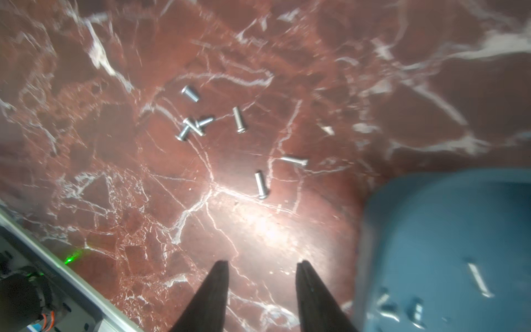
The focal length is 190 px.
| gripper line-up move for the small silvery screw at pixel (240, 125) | left by 2.1 centimetres; up by 4.0 centimetres |
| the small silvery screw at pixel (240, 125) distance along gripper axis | 10.7 centimetres |
